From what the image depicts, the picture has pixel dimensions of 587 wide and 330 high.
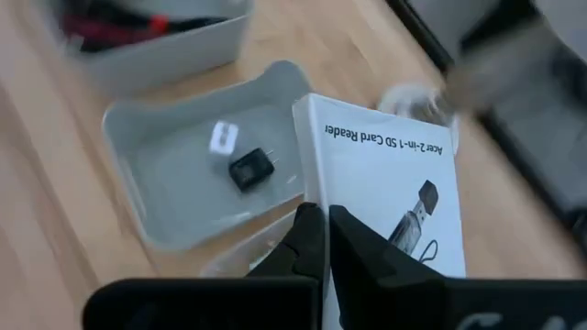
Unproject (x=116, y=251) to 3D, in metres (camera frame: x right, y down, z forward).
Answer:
(-0.168, 0.080, 0.276)

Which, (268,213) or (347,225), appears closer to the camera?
(347,225)

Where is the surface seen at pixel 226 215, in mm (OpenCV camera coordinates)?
(-74, 53, 319)

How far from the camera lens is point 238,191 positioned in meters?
0.332

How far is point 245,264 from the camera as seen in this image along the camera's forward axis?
0.310 m

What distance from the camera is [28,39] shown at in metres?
0.313

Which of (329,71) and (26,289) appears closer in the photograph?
(26,289)

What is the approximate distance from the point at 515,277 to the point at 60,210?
60.0 cm

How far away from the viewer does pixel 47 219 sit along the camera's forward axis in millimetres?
267

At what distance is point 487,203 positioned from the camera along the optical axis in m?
0.458

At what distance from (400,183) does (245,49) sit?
332mm

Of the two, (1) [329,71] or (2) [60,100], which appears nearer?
(2) [60,100]

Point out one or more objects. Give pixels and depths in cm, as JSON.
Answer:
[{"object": "white packet", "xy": [381, 184], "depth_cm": 13.2}, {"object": "small black cube", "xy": [249, 170], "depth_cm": 31.6}]

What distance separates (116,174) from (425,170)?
28.7 centimetres

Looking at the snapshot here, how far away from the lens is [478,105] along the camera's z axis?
0.936ft

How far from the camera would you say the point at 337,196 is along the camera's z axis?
0.117m

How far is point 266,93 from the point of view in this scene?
1.179 feet

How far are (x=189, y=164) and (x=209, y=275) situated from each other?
11.9cm
